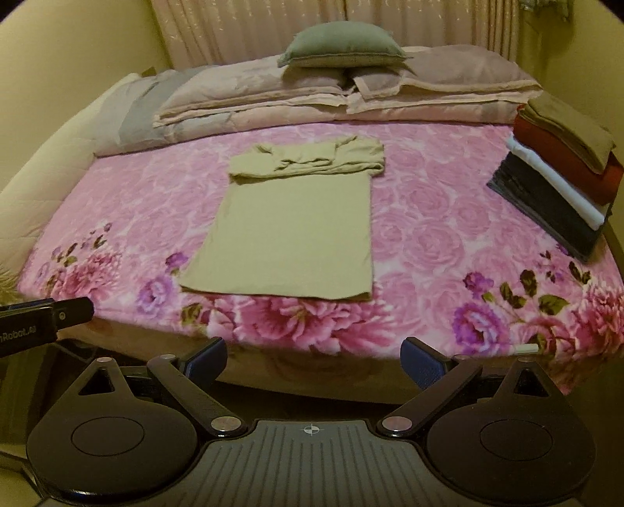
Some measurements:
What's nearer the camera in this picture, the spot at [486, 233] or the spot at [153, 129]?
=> The spot at [486, 233]
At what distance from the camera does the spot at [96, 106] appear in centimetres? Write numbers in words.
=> One hundred five centimetres
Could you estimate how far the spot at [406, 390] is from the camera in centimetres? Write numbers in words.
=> Fifty centimetres
